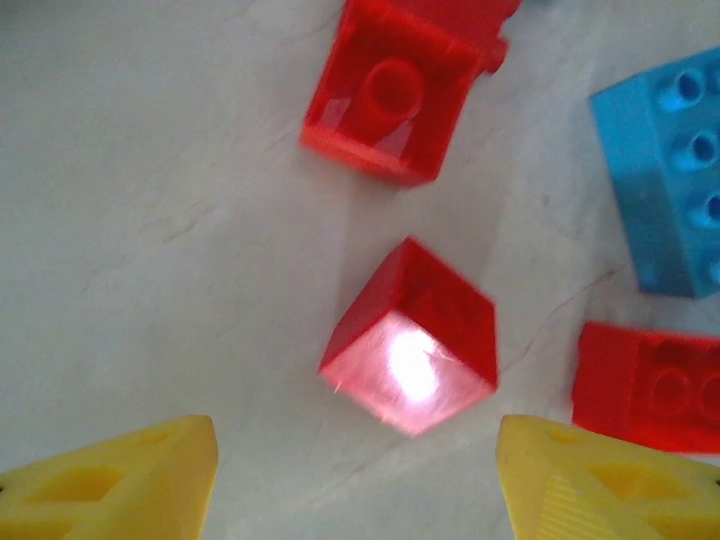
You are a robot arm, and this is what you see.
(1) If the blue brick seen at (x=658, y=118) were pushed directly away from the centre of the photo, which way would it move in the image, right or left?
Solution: Right.
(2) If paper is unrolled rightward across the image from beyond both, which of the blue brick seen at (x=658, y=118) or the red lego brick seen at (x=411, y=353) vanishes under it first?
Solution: The red lego brick.
